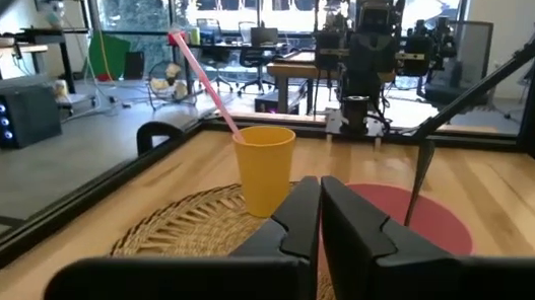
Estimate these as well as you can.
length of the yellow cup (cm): 11.9
